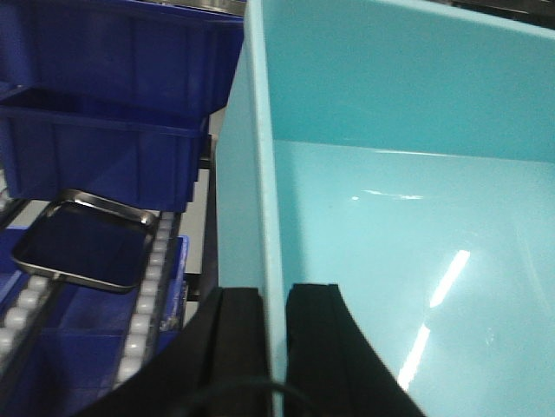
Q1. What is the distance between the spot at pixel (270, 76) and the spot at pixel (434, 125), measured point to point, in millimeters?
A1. Approximately 110 mm

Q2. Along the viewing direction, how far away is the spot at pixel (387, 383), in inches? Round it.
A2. Approximately 3 in

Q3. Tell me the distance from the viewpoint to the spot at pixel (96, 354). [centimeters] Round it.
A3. Approximately 103 cm

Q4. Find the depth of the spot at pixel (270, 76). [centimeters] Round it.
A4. Approximately 21 cm

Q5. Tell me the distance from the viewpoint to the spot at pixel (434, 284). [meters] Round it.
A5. Approximately 0.24 m

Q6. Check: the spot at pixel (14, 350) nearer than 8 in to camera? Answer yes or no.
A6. No

